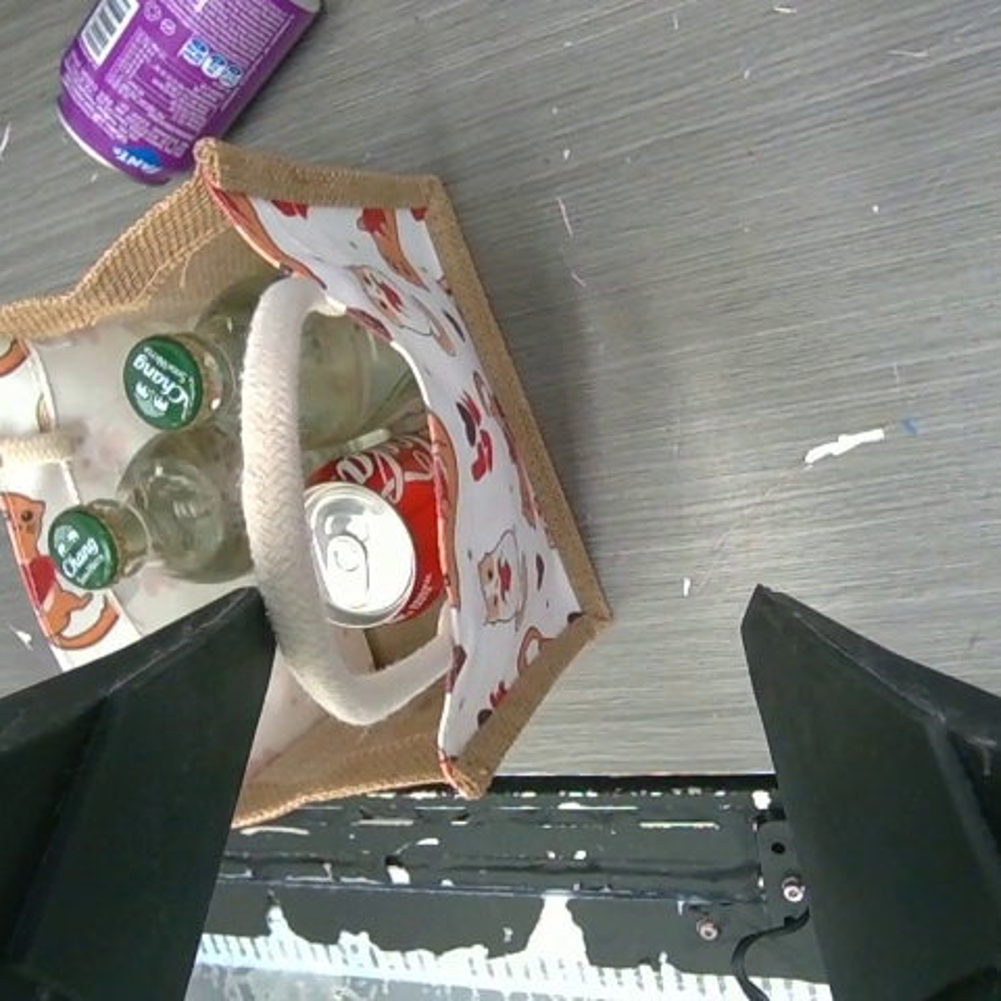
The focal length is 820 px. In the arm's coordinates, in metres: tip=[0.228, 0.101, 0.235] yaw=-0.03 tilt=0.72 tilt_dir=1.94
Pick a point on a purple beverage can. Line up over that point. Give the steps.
Purple beverage can: at (161, 74)
Spot straight below the gripper: (683, 442)
Gap right in the picture ≈ -0.203 m
Gap up in the picture ≈ 0.149 m
Picture right, in the arm's axes = (cos(yaw), sin(yaw)) = (cos(-0.03), sin(-0.03)) = (1.000, -0.030)
Picture up, in the arm's axes = (-sin(yaw), cos(yaw)) = (0.030, 1.000)
Move = gap right · picture right + gap up · picture up = -0.203 · (1.000, -0.030) + 0.149 · (0.030, 1.000) = (-0.199, 0.155) m
New position = tip + move = (0.228, 0.101) + (-0.199, 0.155) = (0.029, 0.256) m
Distance to move = √((-0.199)² + 0.155²) = 0.252 m
Lined up already (within 0.02 m)? 0.252 ≥ 0.02, so no
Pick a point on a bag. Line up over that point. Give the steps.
Bag: at (374, 240)
Spot straight below the gripper: (683, 442)
Gap right in the picture ≈ -0.102 m
Gap up in the picture ≈ 0.080 m
Picture right, in the arm's axes = (cos(yaw), sin(yaw)) = (cos(-0.03), sin(-0.03)) = (1.000, -0.030)
Picture up, in the arm's axes = (-sin(yaw), cos(yaw)) = (0.030, 1.000)
Move = gap right · picture right + gap up · picture up = -0.102 · (1.000, -0.030) + 0.080 · (0.030, 1.000) = (-0.100, 0.083) m
New position = tip + move = (0.228, 0.101) + (-0.100, 0.083) = (0.128, 0.184) m
Distance to move = √((-0.100)² + 0.083²) = 0.130 m
Lined up already (within 0.02 m)? 0.130 ≥ 0.02, so no
